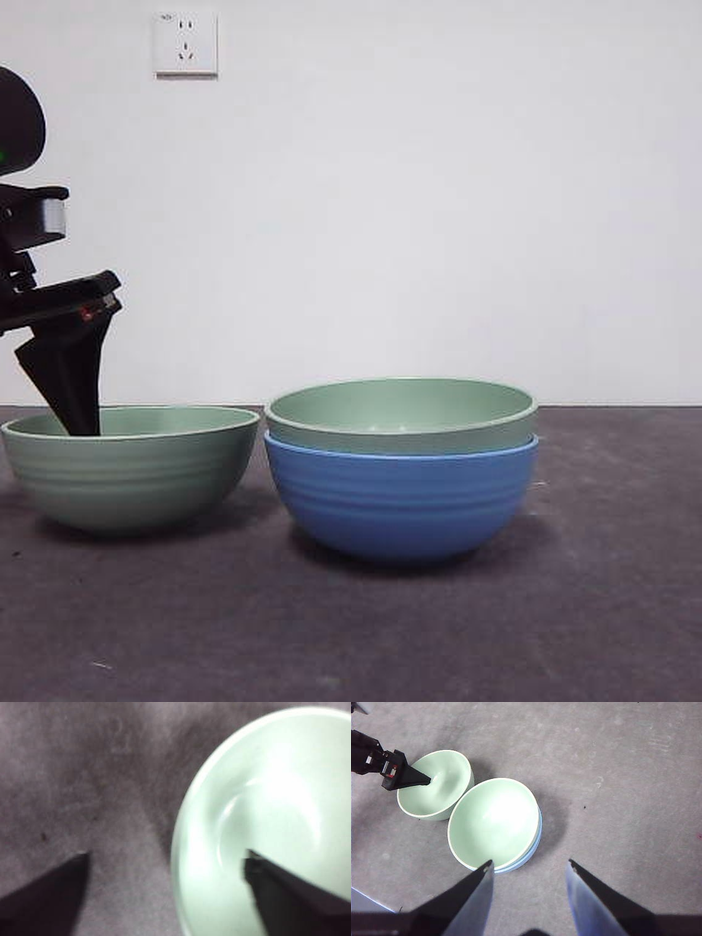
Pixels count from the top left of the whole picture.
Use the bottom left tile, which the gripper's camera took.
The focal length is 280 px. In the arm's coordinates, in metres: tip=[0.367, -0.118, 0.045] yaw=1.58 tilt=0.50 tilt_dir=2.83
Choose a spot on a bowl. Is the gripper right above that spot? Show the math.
Bowl: at (286, 796)
Where the gripper would land: (167, 859)
Offset right in the image ≈ 0.081 m
Offset up in the image ≈ 0.035 m
Image right, in the arm's axes = (cos(yaw), sin(yaw)) = (cos(1.58), sin(1.58)) = (-0.009, 1.000)
Image up, in the arm's axes = (-sin(yaw), cos(yaw)) = (-1.000, -0.009)
Move = offset right × image right + offset up × image up = 0.081 × (-0.009, 1.000) + 0.035 × (-1.000, -0.009) = (-0.036, 0.081) m
New position = tip + move = (0.367, -0.118) + (-0.036, 0.081) = (0.331, -0.037) m
Length of the move = √((-0.036)² + 0.081²) = 0.089 m
Lined up (within 0.02 m)? 0.089 ≥ 0.02, so no
